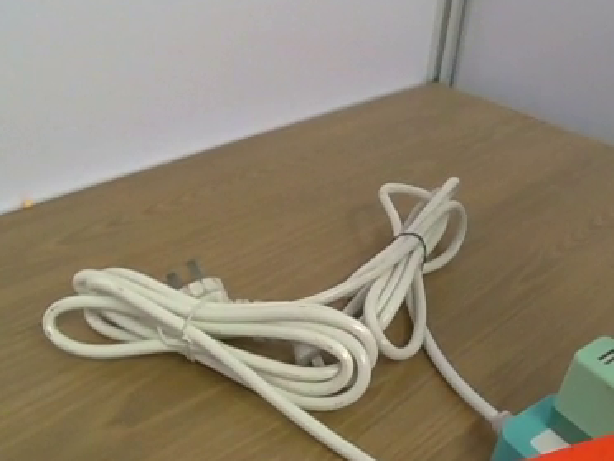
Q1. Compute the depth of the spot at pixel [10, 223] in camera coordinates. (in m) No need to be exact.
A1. Looks like 0.47 meters.

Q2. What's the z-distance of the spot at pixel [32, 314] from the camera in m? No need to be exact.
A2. About 0.38 meters from the camera.

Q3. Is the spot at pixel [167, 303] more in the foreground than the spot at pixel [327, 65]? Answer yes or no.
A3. Yes.

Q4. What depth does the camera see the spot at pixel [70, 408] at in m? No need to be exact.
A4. That's 0.32 meters.

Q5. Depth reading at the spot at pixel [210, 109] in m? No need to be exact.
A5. Depth: 0.61 meters.

